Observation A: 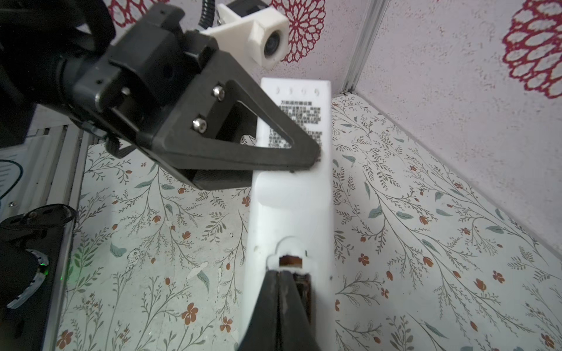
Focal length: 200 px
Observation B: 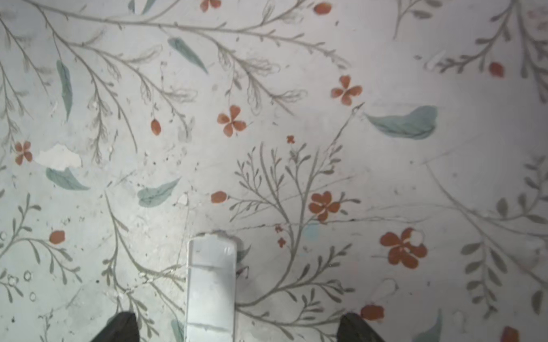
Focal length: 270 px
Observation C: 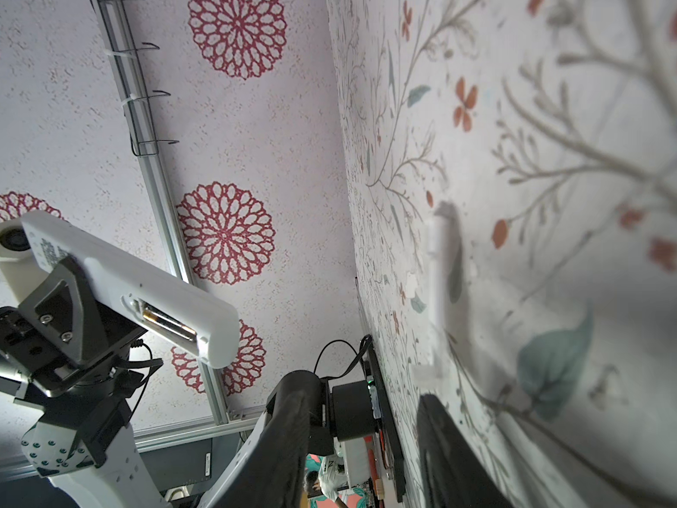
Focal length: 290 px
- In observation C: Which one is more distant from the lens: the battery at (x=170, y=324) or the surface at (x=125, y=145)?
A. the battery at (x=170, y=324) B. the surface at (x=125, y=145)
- B
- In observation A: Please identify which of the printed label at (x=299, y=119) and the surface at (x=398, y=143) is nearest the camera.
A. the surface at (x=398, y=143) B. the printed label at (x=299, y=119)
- B
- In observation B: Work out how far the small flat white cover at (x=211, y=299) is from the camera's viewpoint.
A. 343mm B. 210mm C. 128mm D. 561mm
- C
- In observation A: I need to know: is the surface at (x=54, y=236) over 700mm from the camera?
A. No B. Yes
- A
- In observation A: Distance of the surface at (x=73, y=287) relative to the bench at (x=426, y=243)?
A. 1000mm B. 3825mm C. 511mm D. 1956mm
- C
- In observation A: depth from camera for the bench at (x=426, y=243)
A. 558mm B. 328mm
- B
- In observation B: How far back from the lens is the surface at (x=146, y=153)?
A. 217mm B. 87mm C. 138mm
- C
